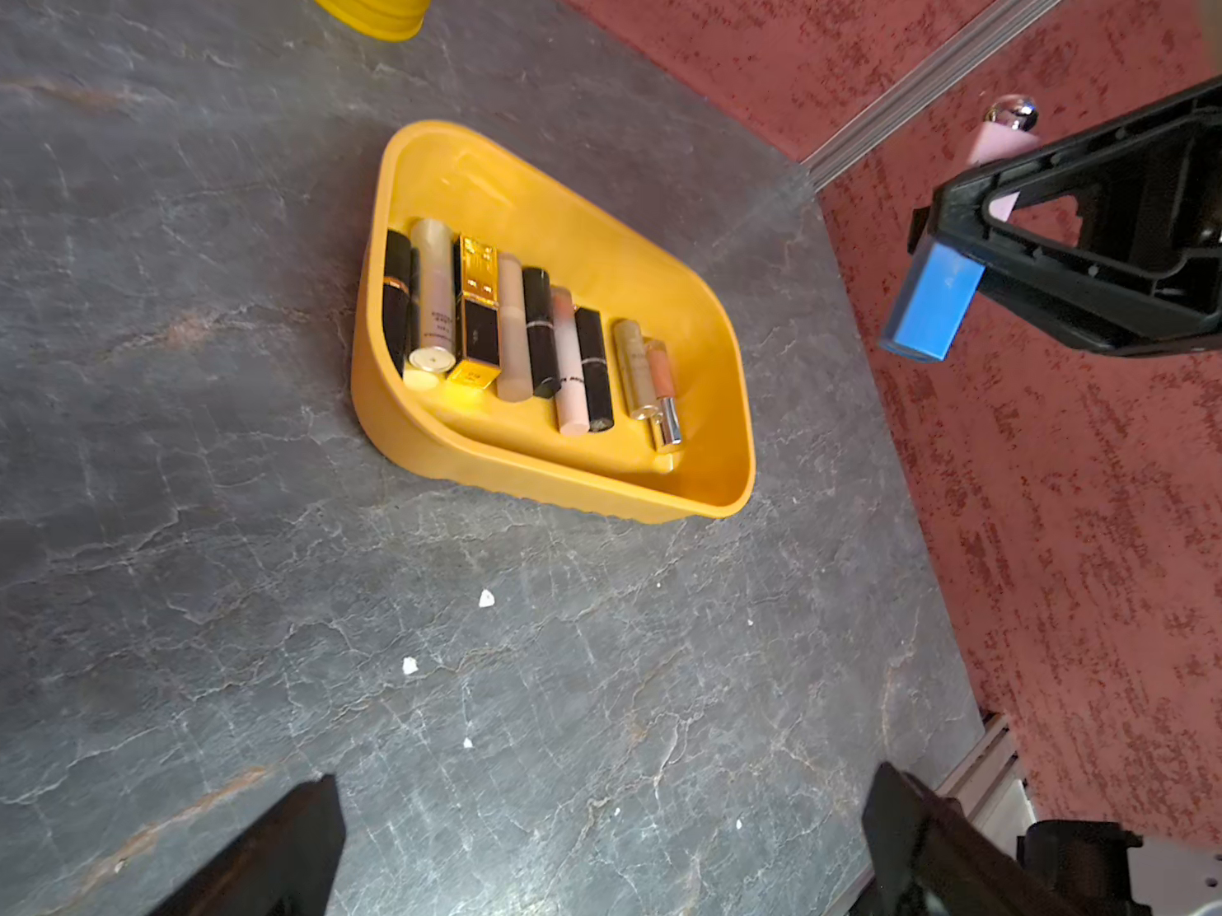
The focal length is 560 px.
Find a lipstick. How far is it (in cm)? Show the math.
Position in the image: (591, 338)
Edge pixels: (586, 308), (602, 430)
Span in the image = sqrt((602 - 586)^2 + (430 - 308)^2) = 123 px
Physical span: about 8.0 cm
Distance from the camera = focal length * physical span / span in the image = 560 * 8.0 / 123 = 36.4 cm
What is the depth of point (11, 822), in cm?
16.6
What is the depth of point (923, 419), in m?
0.75
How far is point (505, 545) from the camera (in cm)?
30.3
